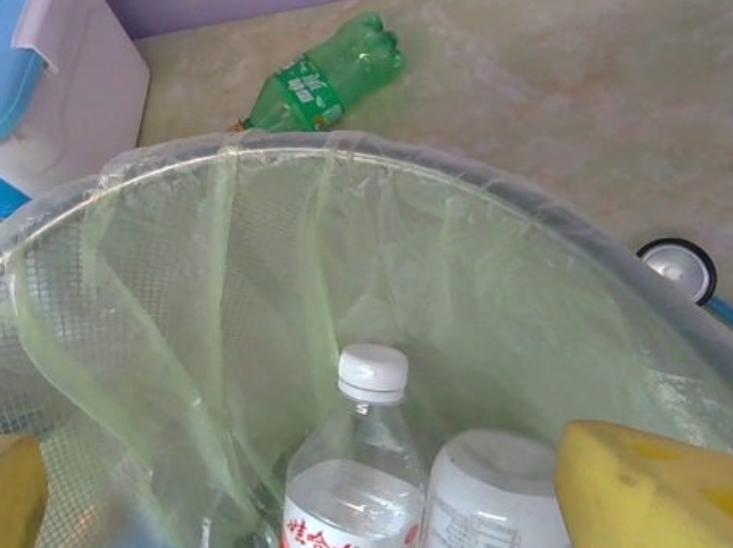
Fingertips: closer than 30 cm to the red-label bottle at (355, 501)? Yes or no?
Yes.
